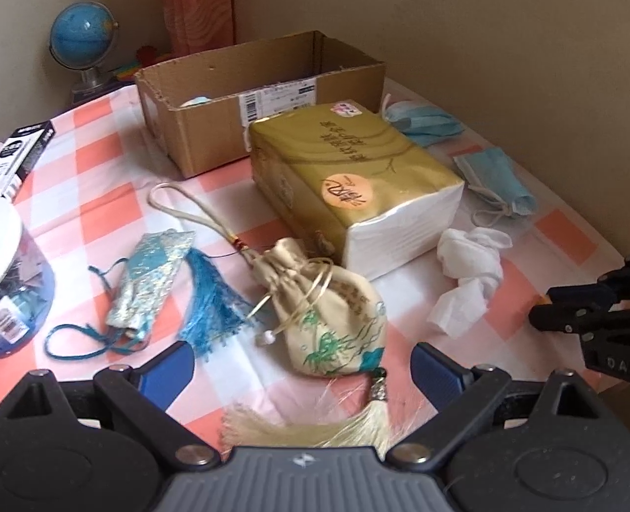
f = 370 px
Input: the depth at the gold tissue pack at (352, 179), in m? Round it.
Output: ~0.22 m
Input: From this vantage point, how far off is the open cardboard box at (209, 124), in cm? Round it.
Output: ~28 cm
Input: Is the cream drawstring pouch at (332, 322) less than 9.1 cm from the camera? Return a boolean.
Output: False
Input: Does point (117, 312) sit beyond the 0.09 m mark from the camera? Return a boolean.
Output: True
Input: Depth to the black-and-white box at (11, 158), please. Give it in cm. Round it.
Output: ~31 cm
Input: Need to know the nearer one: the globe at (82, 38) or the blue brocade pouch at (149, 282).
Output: The blue brocade pouch
